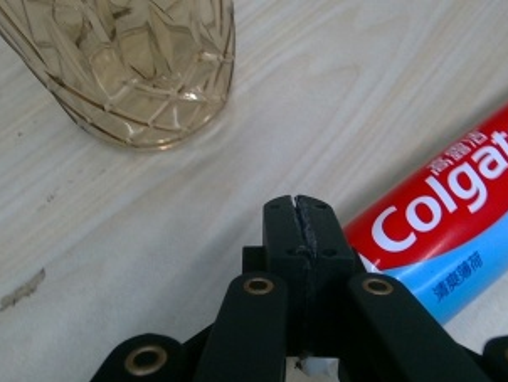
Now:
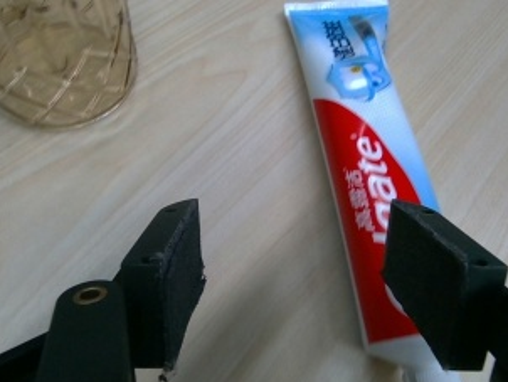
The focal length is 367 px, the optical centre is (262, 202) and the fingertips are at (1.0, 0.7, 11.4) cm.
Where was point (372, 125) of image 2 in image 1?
out of view
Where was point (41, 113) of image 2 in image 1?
[139, 132]
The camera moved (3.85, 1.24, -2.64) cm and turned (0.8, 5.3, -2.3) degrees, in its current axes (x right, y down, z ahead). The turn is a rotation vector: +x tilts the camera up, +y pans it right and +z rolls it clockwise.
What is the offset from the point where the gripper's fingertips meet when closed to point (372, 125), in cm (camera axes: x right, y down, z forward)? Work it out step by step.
Same point in image 1: out of view, so can't triangulate
Depth by eye ≈ 15.2 cm
Right of the camera = (x - centre x) × depth / focal length = (372 - 262) × 15.2 / 367 = 4.6 cm
Down from the camera = (y - centre y) × depth / focal length = (125 - 202) × 15.2 / 367 = -3.2 cm
From the fingertips = (right, down, depth) - fingertips = (4.6, -3.2, 15.2) - (1.0, 0.7, 11.4) = (3.6, -3.9, 3.8) cm
Between the fingers? no
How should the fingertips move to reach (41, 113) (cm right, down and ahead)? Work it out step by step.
Same point in image 1: (139, 132)
Lens distortion: small
Without the rotation = (139, 132) rotated by (-0.8, -5.3, 2.3) degrees = (103, 129)
Shift in x = 103 - 41 = 62 px
Pixels from centre = 103 - 262 = -159 px
Depth = (focal length × move right - pixels from centre × move ahead) / shift = (367 × 3.85 - (-159) × (-2.64)) / 62 = (1412.95 - 419.76) / 62 = 993.19 / 62 = 16.0 cm
Right of the camera ≈ -9.8 cm
Down from the camera ≈ -3.9 cm
From the fingertips = (right, down, depth) - fingertips = (-9.8, -3.9, 16.0) - (1.0, 0.7, 11.4) = (-10.8, -4.6, 4.6) cm
Between the fingers? no
